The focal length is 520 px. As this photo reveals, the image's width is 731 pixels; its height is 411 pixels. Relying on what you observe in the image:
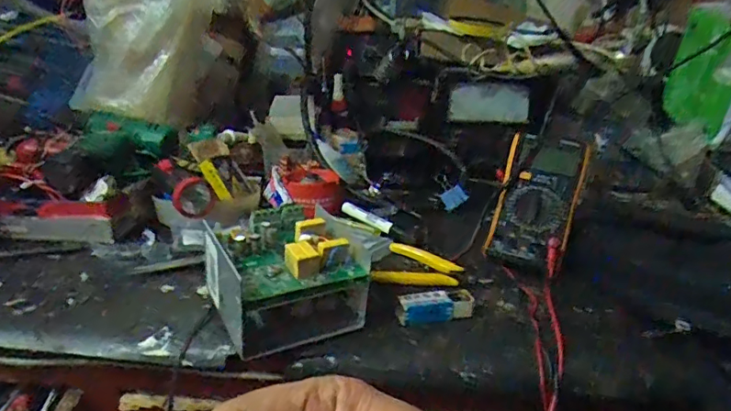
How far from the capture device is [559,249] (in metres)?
0.524

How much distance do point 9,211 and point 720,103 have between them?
83.6cm

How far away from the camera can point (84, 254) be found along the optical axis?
1.884 ft

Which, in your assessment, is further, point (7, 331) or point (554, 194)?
point (554, 194)

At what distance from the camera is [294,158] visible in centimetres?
79.1

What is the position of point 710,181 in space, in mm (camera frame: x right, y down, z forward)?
(414, -29, 630)

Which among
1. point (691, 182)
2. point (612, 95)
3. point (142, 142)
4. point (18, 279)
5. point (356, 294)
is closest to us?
point (356, 294)

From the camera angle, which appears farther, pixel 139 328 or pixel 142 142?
pixel 142 142

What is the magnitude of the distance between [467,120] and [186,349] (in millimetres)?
609

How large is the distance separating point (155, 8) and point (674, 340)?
2.466 ft

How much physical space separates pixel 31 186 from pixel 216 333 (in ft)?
1.082

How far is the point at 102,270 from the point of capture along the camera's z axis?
545mm

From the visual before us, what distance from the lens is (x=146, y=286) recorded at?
51.3cm

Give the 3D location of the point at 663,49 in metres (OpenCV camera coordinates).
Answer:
(0.408, -0.213, 0.717)

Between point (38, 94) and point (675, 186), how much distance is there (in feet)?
2.957

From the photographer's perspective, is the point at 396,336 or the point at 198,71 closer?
the point at 396,336

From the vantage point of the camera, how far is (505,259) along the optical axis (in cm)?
54.6

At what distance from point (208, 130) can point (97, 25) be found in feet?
0.697

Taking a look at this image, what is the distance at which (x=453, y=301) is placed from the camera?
0.472 meters

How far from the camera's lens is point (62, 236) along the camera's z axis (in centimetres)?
60.2

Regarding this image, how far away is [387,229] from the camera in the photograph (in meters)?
0.643

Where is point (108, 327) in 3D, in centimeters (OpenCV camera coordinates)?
(-22.4, 10.7, 45.7)

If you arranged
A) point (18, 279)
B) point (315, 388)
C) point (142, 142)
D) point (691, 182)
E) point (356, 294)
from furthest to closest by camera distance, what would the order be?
point (142, 142), point (691, 182), point (18, 279), point (356, 294), point (315, 388)
